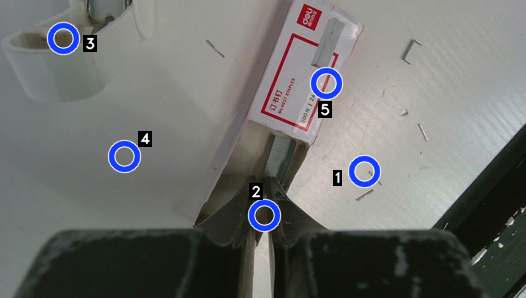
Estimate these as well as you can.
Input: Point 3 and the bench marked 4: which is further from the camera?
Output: the bench marked 4
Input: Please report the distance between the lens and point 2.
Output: 0.154 m
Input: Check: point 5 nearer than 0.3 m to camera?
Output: yes
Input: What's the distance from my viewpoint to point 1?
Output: 0.164 m
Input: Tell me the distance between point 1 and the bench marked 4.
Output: 0.139 m
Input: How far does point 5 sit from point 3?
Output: 0.108 m
